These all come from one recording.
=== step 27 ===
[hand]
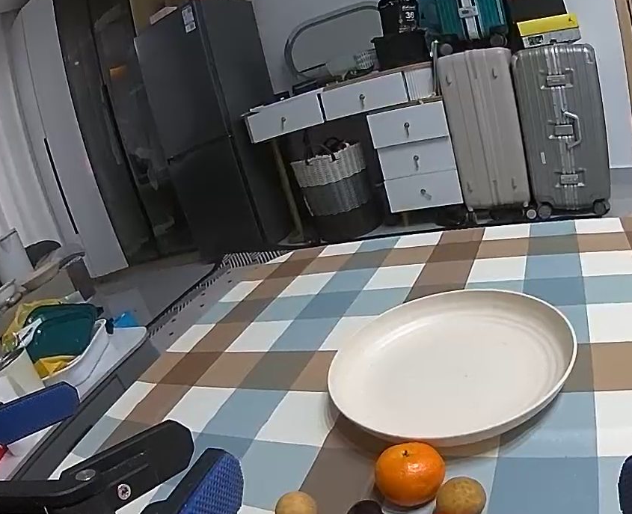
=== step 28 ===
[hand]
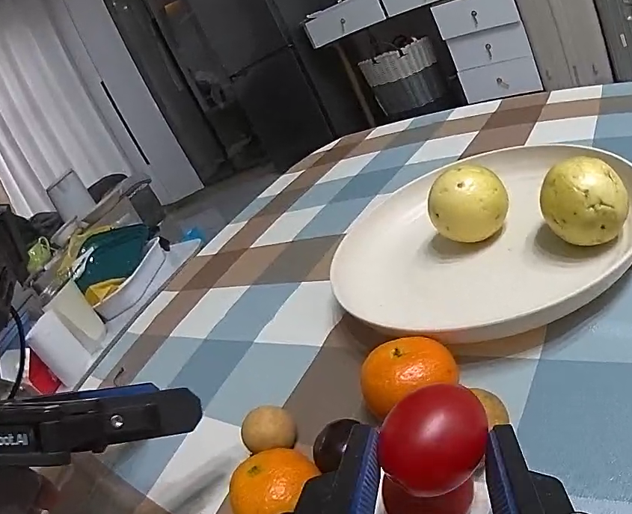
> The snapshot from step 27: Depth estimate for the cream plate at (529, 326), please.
0.4 metres
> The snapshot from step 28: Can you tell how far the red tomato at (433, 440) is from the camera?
0.1 metres
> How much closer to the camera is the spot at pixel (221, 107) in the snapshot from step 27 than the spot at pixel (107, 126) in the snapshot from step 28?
1.3 metres
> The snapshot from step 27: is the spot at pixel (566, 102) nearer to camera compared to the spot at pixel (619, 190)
Yes
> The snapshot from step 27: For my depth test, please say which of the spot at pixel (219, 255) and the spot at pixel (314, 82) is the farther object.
The spot at pixel (219, 255)
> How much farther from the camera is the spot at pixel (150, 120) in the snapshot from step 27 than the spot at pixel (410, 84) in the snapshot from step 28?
0.8 metres
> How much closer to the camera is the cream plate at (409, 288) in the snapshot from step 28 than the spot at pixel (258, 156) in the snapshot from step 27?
2.3 metres
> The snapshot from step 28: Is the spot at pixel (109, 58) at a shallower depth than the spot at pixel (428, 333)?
No
